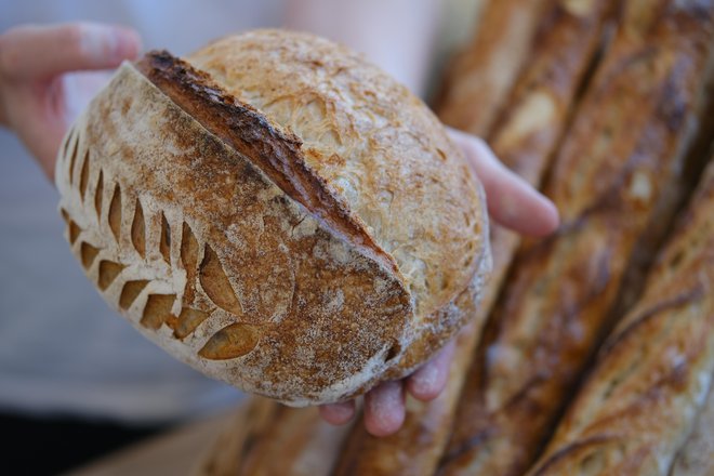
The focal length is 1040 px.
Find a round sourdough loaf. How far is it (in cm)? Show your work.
Pixel: (274, 215)
Opposite edges: (69, 131), (475, 296)
Apparent size = √((475 − 69)² + (296 − 131)²) = 438 px
True size ≈ 20.5 cm
Depth = focal length × true size / apparent size = 1040 × 20.5 / 438 = 48.7 cm
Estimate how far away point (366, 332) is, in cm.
48.0
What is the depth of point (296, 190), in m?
0.46
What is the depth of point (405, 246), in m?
0.49
